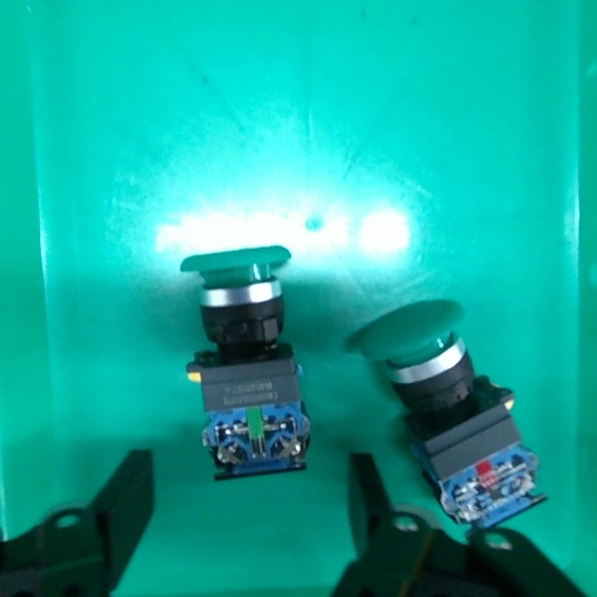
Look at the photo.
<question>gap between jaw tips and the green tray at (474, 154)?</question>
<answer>Around 14.6 cm</answer>
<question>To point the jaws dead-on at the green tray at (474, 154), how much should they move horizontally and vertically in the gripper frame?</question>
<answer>Right 8.5 cm; up 11.3 cm</answer>
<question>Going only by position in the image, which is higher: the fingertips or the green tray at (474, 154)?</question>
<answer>The green tray at (474, 154)</answer>
